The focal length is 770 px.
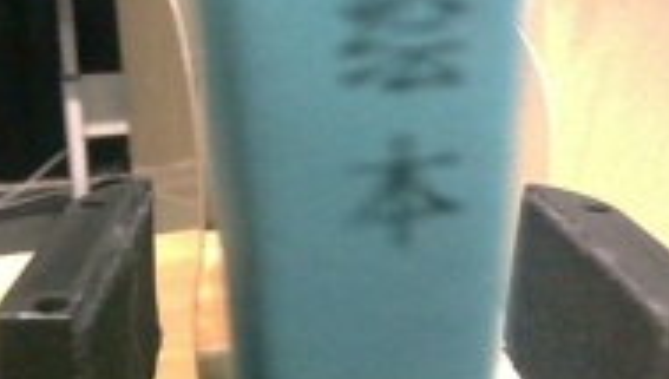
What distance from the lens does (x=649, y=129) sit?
291 mm

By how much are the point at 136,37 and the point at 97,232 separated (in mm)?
166

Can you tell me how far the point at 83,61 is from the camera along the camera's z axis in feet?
6.132

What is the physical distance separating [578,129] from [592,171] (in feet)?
0.061

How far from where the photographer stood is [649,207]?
0.963 feet

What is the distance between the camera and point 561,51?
32.8 cm

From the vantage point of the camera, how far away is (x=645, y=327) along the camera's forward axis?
8.0cm

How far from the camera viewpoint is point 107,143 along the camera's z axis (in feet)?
6.785

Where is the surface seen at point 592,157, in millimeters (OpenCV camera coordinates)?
(102, -12, 319)

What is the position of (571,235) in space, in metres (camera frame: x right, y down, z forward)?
(0.028, 0.006, 0.095)

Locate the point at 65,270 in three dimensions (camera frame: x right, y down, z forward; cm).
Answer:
(-2.8, 0.9, 7.8)

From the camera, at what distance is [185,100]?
181 mm

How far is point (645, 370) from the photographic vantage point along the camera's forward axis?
3.13 inches

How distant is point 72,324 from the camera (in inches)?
2.72
